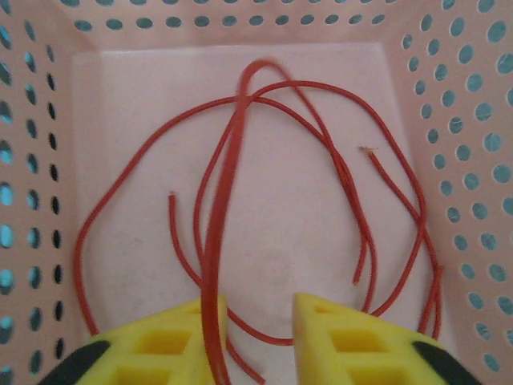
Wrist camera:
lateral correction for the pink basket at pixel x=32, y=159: Left 92 mm
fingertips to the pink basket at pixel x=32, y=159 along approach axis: 49 mm
